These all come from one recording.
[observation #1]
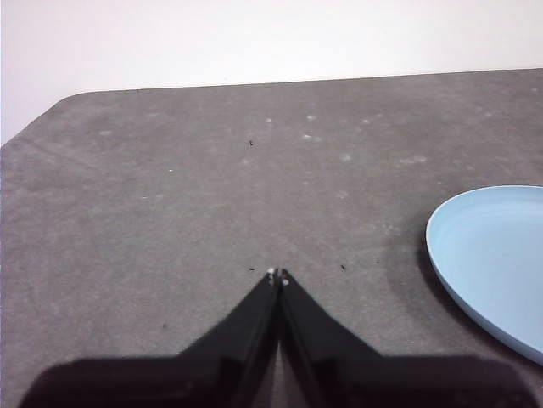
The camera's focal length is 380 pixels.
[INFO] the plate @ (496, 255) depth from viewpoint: 31 cm.
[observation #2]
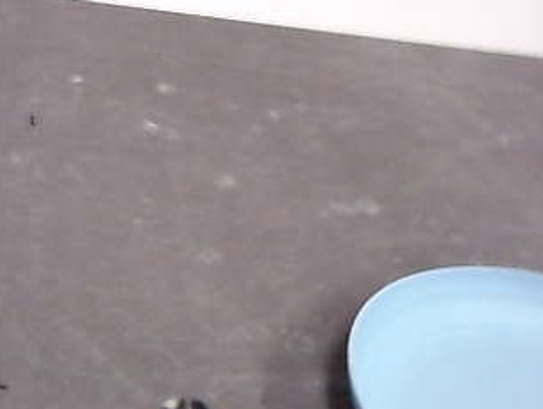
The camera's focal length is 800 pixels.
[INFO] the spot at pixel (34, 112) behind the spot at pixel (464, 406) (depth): 17 cm.
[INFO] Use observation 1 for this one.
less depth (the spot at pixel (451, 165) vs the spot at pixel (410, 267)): The spot at pixel (410, 267).
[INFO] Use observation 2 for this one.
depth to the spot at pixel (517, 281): 40 cm.
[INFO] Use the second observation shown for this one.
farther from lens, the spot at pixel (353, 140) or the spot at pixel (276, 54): The spot at pixel (276, 54).
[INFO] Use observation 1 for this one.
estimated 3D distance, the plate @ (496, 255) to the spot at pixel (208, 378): 32 cm.
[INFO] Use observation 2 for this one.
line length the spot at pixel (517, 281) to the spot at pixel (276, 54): 38 cm.
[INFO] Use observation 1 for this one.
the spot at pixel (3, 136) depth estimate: 75 cm.
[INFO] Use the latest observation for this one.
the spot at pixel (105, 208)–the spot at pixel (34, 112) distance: 13 cm.
